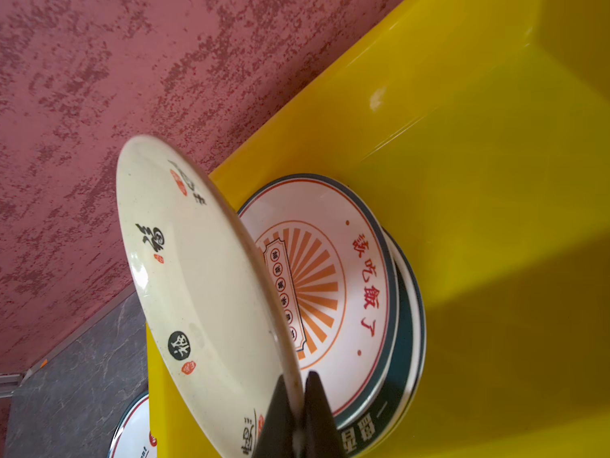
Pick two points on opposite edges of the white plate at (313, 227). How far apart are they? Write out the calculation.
Real size ≈ 15.4 cm
Opposite edges: (291, 175), (377, 391)
Size in pixels = √((377 − 291)² + (391 − 175)²) = 232 px
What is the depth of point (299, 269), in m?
0.215
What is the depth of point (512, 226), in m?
0.186
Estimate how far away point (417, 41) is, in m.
0.180
